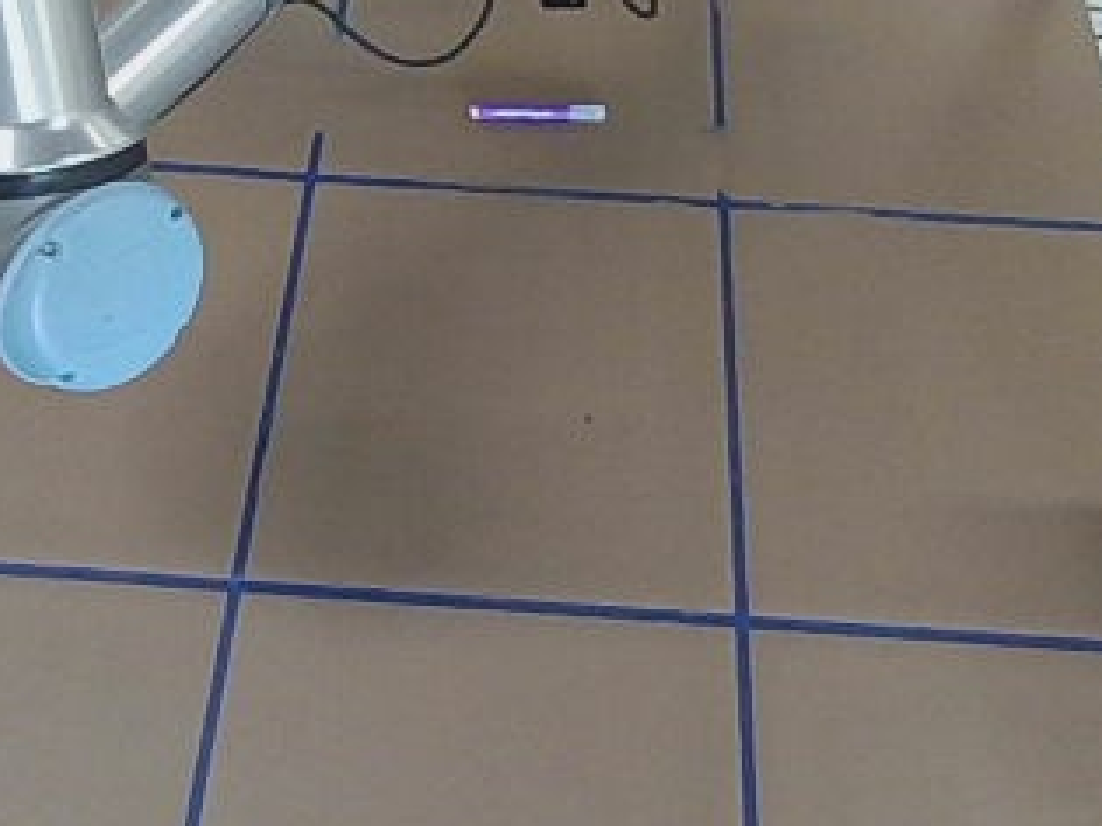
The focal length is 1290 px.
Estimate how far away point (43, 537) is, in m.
1.046
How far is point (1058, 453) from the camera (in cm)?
108.9
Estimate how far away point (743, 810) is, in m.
0.930
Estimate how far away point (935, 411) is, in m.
1.116
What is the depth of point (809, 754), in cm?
95.0
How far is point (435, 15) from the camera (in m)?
1.381
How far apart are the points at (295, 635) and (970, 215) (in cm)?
72.9
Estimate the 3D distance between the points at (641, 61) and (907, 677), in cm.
64.7
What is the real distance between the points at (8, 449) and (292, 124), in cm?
41.3
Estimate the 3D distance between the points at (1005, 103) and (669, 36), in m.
0.345
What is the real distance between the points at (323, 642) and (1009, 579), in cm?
54.4
